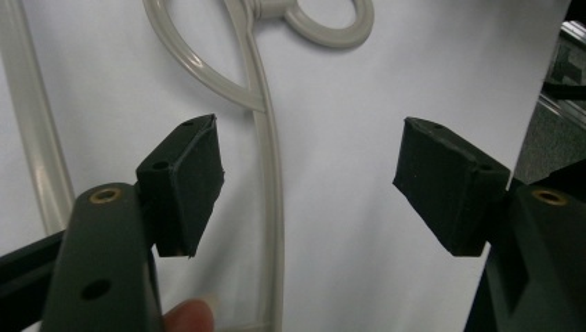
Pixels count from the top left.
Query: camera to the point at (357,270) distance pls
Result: 15 centimeters from the camera.
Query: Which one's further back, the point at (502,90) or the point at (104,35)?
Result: The point at (502,90), I'd say.
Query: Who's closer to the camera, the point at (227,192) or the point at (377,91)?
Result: The point at (227,192) is in front.
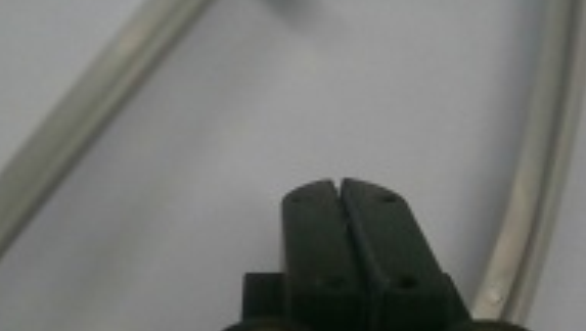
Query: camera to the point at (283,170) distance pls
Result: 15 centimeters from the camera.
